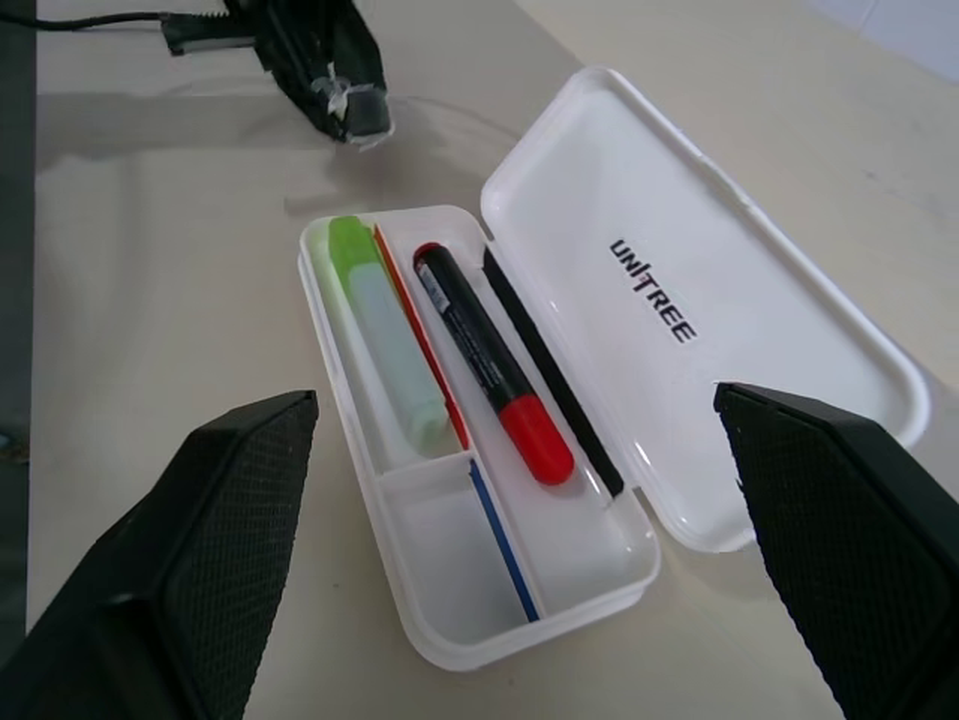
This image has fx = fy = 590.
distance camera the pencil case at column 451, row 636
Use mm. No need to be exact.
192 millimetres
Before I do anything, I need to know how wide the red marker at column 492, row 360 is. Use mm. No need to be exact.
17 millimetres
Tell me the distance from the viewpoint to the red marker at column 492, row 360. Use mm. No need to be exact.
242 millimetres
